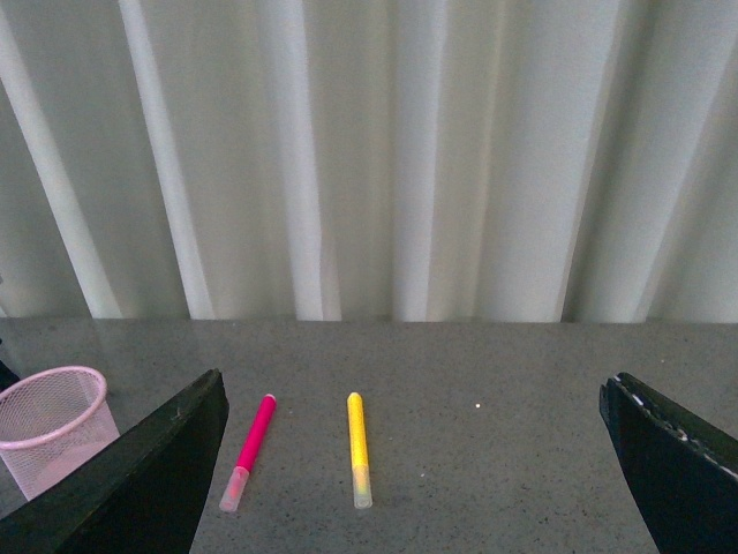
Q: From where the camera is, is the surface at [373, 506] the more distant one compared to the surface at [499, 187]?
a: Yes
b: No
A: b
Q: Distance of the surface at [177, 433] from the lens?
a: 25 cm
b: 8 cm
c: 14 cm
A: b
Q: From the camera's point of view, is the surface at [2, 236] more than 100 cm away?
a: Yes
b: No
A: b
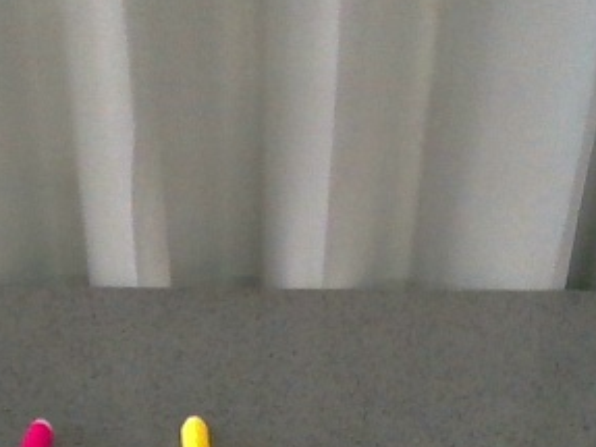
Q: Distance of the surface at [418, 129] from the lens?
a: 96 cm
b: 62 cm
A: b
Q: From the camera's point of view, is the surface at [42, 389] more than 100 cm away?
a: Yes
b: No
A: b
